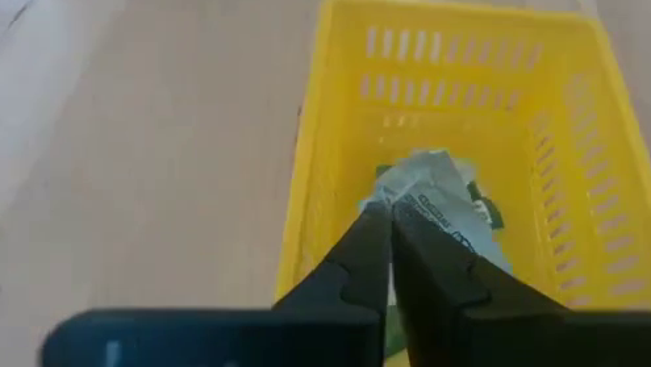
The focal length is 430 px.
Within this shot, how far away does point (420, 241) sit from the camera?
82mm

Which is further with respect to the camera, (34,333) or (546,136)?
(546,136)

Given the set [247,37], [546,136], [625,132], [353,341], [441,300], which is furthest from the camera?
[247,37]

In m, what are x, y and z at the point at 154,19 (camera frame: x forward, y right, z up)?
(0.238, -0.096, 0.092)

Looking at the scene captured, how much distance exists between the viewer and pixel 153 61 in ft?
0.731

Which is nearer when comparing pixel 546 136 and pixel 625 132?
pixel 625 132

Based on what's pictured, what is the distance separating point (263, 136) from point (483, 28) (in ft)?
0.352

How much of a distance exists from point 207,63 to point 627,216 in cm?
19.7

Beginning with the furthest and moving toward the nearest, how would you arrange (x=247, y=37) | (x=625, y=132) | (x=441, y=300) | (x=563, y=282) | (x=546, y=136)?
(x=247, y=37), (x=546, y=136), (x=563, y=282), (x=625, y=132), (x=441, y=300)

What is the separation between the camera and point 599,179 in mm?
148

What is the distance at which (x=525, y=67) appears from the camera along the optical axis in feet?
0.588

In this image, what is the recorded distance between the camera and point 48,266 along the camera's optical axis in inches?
6.77

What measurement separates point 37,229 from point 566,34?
0.752 feet

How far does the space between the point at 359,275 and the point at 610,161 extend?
12.3 centimetres

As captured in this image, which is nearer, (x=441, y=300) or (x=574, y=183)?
(x=441, y=300)

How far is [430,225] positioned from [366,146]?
0.110 m

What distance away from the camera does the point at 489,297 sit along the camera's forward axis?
0.062 meters

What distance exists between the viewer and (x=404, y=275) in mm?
89

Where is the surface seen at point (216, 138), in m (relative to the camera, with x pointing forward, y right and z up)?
(0.201, -0.051, 0.021)

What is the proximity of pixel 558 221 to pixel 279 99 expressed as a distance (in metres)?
0.137

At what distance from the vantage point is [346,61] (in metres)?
0.181

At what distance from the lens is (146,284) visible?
0.169 meters

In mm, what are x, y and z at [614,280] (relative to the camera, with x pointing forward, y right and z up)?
(135, 94, -32)
